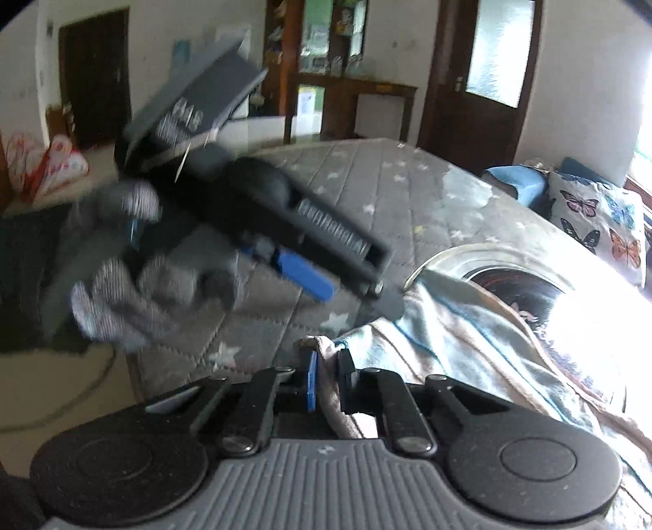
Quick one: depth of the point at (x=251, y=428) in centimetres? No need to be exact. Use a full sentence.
The point at (x=251, y=428) sits 6 cm from the camera.

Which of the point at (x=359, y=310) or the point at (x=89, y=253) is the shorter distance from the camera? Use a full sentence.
Comparing the point at (x=359, y=310) and the point at (x=89, y=253), the smaller distance from the camera belongs to the point at (x=89, y=253).

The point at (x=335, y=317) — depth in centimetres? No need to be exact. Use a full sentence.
The estimated depth of the point at (x=335, y=317) from the camera is 26 cm.

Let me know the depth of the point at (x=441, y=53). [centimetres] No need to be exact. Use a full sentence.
The point at (x=441, y=53) is at a depth of 178 cm.

